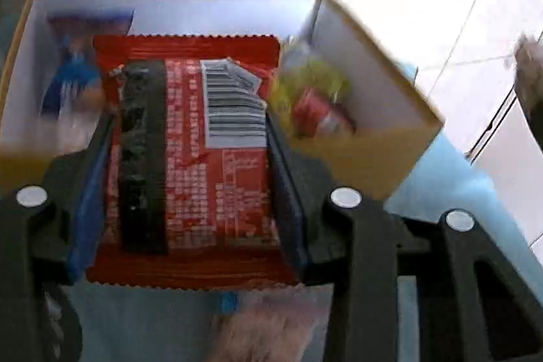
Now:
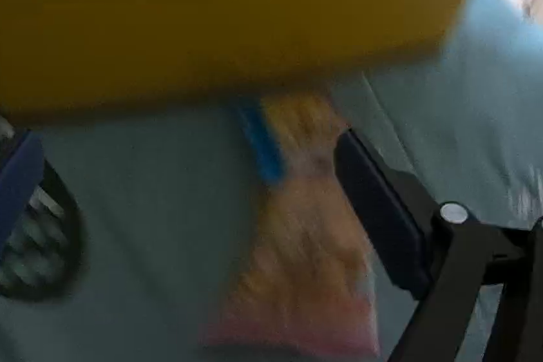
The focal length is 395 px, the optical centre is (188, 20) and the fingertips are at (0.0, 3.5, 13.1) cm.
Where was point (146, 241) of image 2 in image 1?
[130, 344]
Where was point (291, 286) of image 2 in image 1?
out of view
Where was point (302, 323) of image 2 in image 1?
out of view
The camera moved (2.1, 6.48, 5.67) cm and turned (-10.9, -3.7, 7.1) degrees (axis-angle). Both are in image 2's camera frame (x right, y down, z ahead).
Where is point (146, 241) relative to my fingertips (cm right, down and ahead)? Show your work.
In image 1: (130, 344)
Lens distortion: large, but it mostly cancels out here
With the camera's turn undone = (130, 344) rotated by (10.9, 3.7, -7.1) degrees = (192, 236)
Disparity in x = 192 - 146 = 46 px
Pixels from centre = 192 - 188 = 4 px
Depth = (focal length * move right - pixels from centre * move ahead) / disparity = (395 * 2.1 - 4 * 5.67) / 46 = (829.5 - 22.68) / 46 = 806.82 / 46 = 17.5 cm
Right of the camera ~ -2.1 cm
Down from the camera ~ 11.1 cm
From the fingertips = (right, down, depth) - fingertips = (-2.1, 11.1, 17.5) - (0.0, 3.5, 13.1) = (-2.1, 7.6, 4.4) cm
Between the fingers? no
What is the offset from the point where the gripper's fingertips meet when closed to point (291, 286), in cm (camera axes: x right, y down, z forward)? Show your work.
In image 1: out of view, so can't triangulate
Depth by eye ~ 15.0 cm
Right of the camera ~ 4.9 cm
Down from the camera ~ 12.5 cm
From the fingertips = (right, down, depth) - fingertips = (4.9, 12.5, 15.0) - (0.0, 3.5, 13.1) = (4.9, 9.0, 1.9) cm
Between the fingers? no
